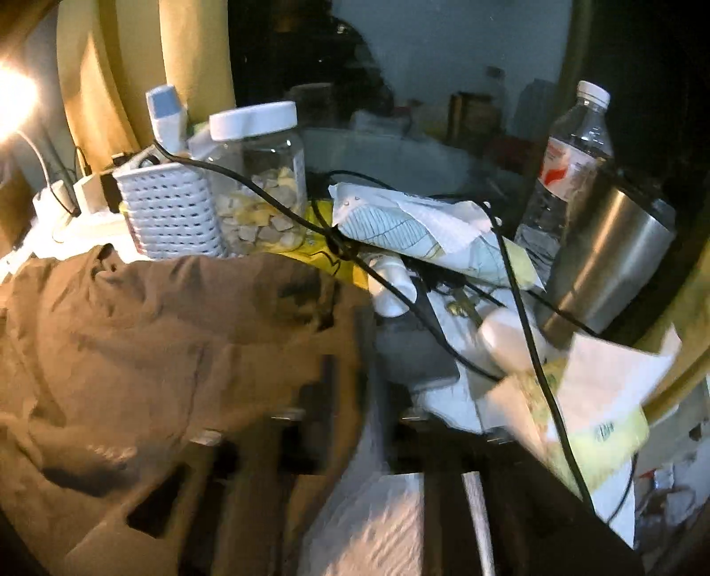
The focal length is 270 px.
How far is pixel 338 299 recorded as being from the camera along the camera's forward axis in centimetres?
18.4

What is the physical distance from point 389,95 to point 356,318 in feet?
1.26

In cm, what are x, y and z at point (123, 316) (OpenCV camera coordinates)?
(-20.2, 2.4, 17.9)

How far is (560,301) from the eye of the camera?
0.18 m

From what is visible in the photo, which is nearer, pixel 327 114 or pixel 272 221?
pixel 272 221

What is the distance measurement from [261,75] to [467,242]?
391 mm

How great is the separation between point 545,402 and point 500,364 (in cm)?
6.0

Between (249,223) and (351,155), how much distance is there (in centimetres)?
30.7

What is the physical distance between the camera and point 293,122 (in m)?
0.16

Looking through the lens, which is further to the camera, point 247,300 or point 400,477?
point 247,300

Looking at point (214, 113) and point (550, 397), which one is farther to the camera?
point (214, 113)

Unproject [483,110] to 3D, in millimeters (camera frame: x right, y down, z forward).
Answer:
(229, -311, 360)

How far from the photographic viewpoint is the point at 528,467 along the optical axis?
54 mm

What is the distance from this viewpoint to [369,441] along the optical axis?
14.1cm

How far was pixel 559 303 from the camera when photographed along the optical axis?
18.3cm

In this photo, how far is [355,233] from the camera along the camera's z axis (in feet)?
0.54

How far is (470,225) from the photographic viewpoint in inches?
6.56

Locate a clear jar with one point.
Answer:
(262, 177)
